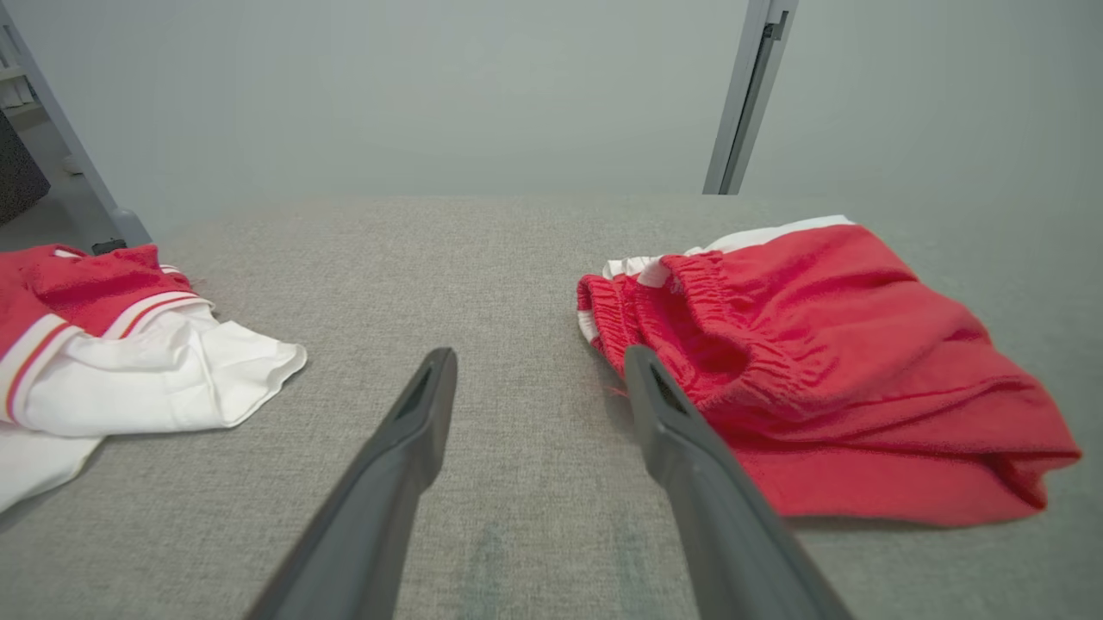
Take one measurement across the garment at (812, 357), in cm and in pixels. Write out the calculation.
Physical span ≈ 15.6 cm
Edges: (691, 252), (999, 520)
Span in pixels = √((999 - 691)² + (520 - 252)²) = 408 px
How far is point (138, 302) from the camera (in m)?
0.214
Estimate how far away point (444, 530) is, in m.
0.151
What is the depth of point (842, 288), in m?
0.189
